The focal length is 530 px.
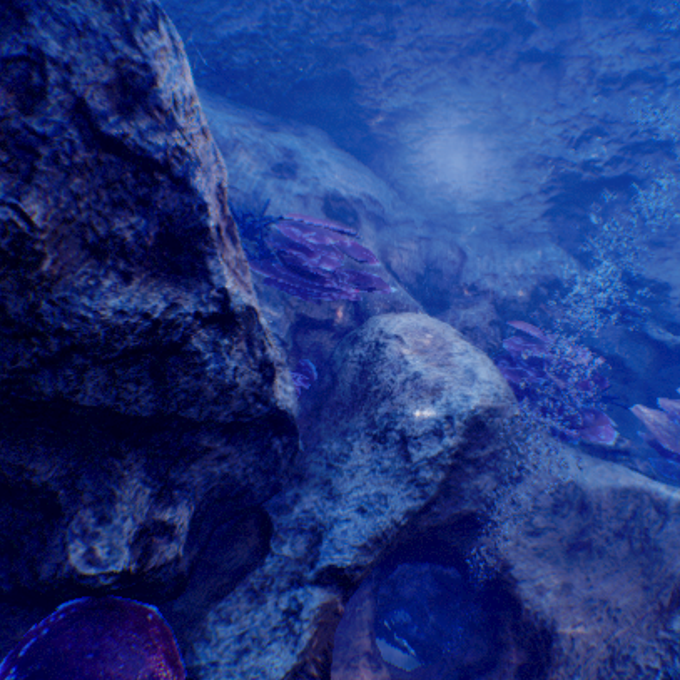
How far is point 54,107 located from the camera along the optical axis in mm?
2498

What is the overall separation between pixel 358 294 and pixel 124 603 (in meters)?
3.68

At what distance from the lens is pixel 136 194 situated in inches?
111

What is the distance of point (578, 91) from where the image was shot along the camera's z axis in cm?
658

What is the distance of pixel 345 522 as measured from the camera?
11.2 ft

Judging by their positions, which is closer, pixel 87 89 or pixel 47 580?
pixel 87 89

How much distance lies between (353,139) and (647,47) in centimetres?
393

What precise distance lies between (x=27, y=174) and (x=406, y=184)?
5.76 m

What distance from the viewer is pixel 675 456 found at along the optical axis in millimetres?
5552

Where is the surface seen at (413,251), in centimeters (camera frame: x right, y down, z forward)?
(99, -115, 691)

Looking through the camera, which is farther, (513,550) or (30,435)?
(513,550)

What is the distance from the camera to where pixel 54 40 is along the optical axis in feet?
8.31

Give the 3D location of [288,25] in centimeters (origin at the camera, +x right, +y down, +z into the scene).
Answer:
(-58, -377, 652)

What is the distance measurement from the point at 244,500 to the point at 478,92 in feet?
19.3

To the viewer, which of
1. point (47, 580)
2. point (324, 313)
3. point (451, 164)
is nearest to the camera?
point (47, 580)

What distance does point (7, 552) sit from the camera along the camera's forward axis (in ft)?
9.99

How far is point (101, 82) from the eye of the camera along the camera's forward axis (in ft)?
8.71

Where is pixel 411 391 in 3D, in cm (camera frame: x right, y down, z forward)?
(56, 39, 399)

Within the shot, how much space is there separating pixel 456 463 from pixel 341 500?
2.93 feet

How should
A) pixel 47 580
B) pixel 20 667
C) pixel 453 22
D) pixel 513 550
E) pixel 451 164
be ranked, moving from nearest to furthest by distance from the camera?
pixel 20 667 → pixel 47 580 → pixel 513 550 → pixel 453 22 → pixel 451 164

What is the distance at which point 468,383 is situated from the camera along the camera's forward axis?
4078 mm

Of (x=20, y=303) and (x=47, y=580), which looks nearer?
(x=20, y=303)

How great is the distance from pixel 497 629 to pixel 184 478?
9.42 feet
